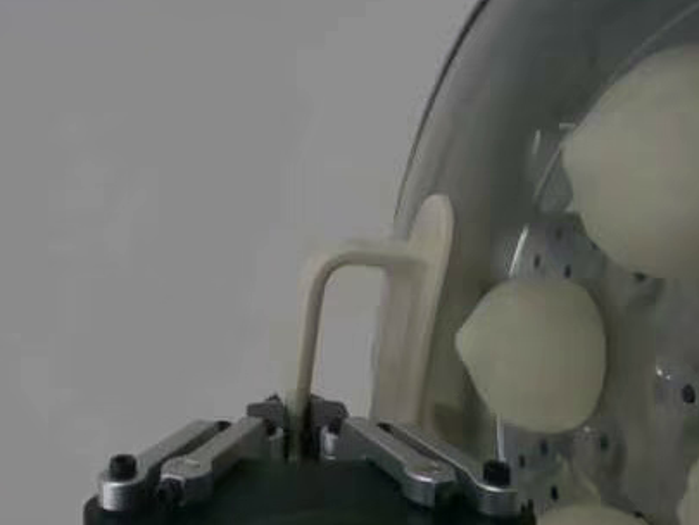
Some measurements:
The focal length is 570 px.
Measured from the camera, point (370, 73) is 48.6 centimetres away.
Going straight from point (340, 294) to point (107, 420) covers 24.8 centimetres.
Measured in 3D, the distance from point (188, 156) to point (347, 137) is 13.7 centimetres.
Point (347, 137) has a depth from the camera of 49.4 centimetres.
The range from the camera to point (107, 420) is 50.5 centimetres.
